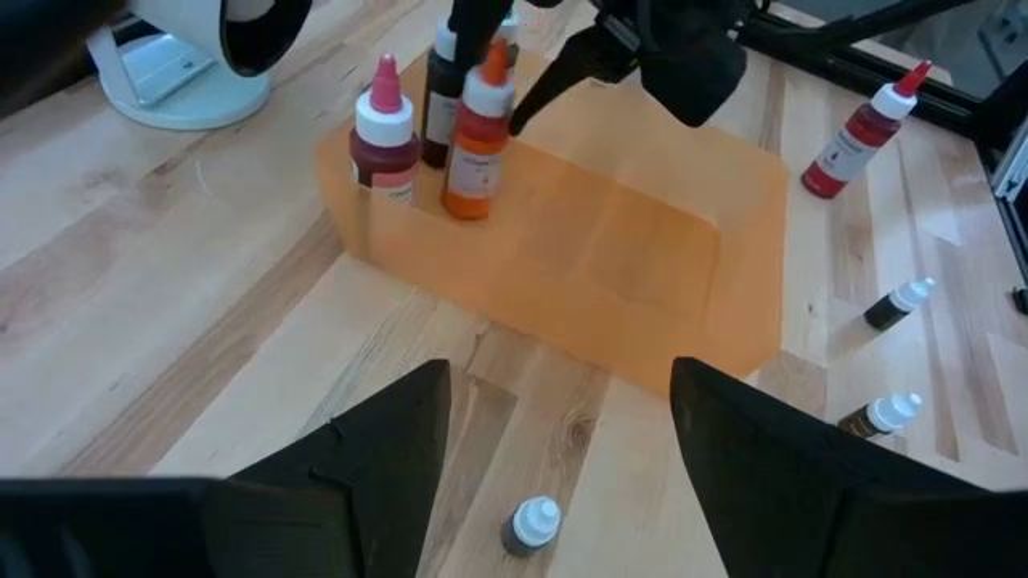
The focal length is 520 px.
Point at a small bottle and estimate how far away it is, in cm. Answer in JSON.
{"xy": [872, 126], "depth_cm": 40.9}
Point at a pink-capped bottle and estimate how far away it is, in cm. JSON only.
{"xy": [383, 138], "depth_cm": 25.0}
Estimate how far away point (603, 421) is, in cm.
28.4
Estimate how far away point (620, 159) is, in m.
0.399
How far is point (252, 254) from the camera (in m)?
0.298
